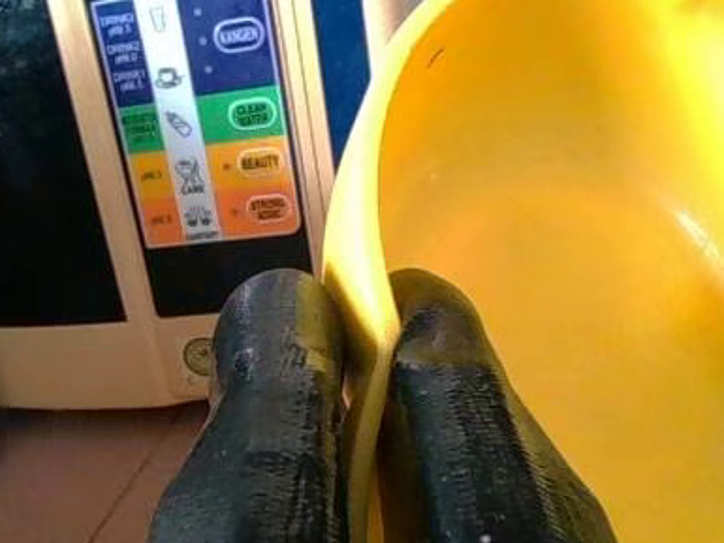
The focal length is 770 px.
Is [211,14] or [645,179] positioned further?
[211,14]

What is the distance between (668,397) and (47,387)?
0.281 metres

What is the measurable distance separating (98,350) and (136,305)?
3.1 centimetres

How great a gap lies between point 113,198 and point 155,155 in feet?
0.088

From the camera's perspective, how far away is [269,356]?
0.239 ft

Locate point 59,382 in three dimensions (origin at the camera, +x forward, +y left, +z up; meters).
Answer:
(0.341, 0.141, -0.052)

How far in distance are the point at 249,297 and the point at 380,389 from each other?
0.018 meters

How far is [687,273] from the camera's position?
0.169 metres

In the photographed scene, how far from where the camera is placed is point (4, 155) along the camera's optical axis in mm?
306

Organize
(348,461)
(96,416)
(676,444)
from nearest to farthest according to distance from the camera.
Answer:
(348,461), (676,444), (96,416)

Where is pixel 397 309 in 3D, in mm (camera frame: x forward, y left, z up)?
(85, -4, -4)

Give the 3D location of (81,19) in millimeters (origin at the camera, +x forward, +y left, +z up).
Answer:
(284, 108, 97)

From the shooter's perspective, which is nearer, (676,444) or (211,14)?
(676,444)

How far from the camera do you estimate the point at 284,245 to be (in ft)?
1.012

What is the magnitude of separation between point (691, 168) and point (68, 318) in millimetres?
262

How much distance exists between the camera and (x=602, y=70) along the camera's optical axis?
0.156 m

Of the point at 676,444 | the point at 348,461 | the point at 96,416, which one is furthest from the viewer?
the point at 96,416

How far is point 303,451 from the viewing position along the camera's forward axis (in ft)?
0.205

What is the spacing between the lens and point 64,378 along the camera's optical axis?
13.39 inches

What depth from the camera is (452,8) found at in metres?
0.118

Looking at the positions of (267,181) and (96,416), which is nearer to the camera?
(267,181)

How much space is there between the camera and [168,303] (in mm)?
321

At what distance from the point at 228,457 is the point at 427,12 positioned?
0.079 metres
